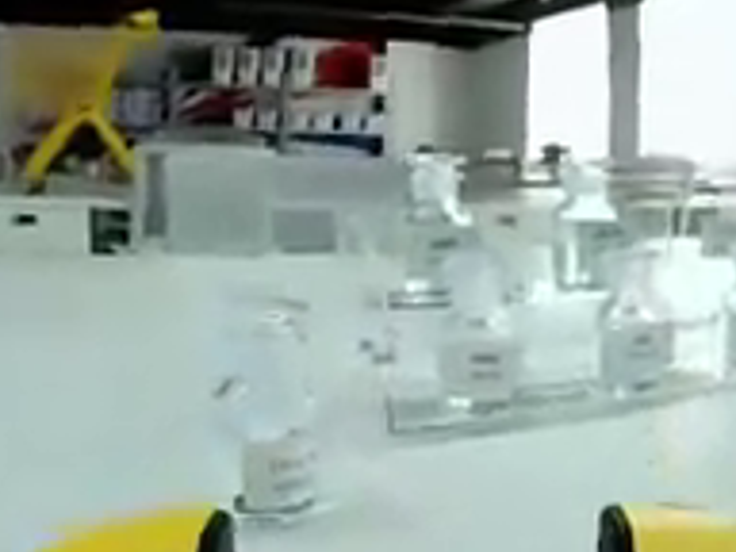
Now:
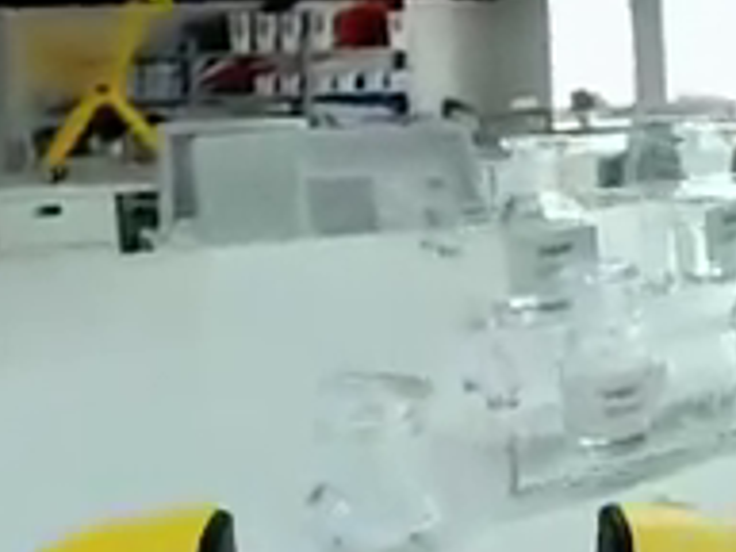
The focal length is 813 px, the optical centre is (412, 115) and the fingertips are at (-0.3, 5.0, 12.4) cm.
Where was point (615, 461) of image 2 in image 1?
[477, 418]
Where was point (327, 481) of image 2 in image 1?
[233, 375]
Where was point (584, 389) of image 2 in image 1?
[456, 356]
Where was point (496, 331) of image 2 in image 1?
[389, 311]
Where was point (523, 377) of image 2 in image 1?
[406, 346]
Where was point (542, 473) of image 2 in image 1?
[416, 421]
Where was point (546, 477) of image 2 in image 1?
[419, 423]
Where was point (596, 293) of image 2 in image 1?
[475, 284]
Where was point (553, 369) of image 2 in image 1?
[434, 344]
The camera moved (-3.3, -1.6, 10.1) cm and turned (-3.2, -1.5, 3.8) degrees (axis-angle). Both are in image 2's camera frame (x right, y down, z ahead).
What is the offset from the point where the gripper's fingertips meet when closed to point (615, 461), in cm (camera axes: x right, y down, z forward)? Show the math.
Match in image 1: (477, 418)
Lens distortion: too large to triangulate
Depth: about 33.4 cm
Right of the camera: about 9.1 cm
Down from the camera: about 15.6 cm
From the fingertips = (right, down, depth) - fingertips = (9.1, 15.6, 33.4) - (-0.3, 5.0, 12.4) = (9.4, 10.6, 21.0) cm
Is that point where the fingertips would close? no
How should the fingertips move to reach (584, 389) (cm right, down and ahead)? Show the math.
Match in image 1: (456, 356)
Lens distortion: too large to triangulate
Depth: about 34.1 cm
Right of the camera: about 7.6 cm
Down from the camera: about 12.2 cm
From the fingertips = (right, down, depth) - fingertips = (7.6, 12.2, 34.1) - (-0.3, 5.0, 12.4) = (7.9, 7.2, 21.7) cm
Is that point where the fingertips would close? no
